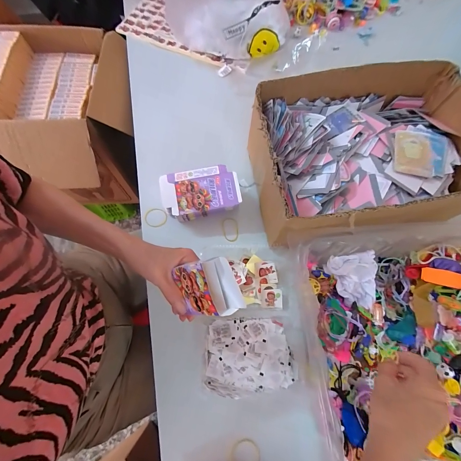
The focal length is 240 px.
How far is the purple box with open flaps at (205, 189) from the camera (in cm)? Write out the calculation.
Edges: (161, 200), (239, 185)
Actual size ~ 15.9 cm
Apparent size = sqrt((239 - 161)**2 + (200 - 185)**2) = 79 px
Depth = focal length * actual size / apparent size = 240 * 15.9 / 79 = 48.3 cm
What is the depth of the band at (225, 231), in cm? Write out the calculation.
Edges: (230, 217), (230, 242)
Actual size ~ 5.1 cm
Apparent size = 242 - 217 = 25 px
Depth = focal length * actual size / apparent size = 240 * 5.1 / 25 = 49.0 cm
